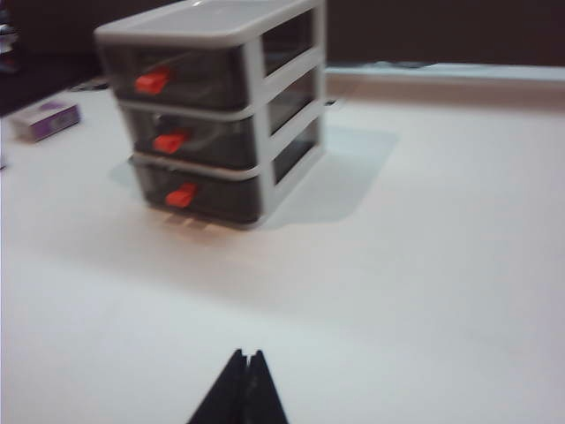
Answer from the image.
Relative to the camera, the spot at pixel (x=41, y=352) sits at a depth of 259mm.
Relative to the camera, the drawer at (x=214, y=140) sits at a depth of 304mm.
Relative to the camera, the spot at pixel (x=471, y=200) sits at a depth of 362mm.
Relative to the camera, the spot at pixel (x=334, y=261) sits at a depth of 309mm.
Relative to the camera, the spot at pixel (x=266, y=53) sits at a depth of 303mm.
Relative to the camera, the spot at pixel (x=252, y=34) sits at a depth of 273mm.
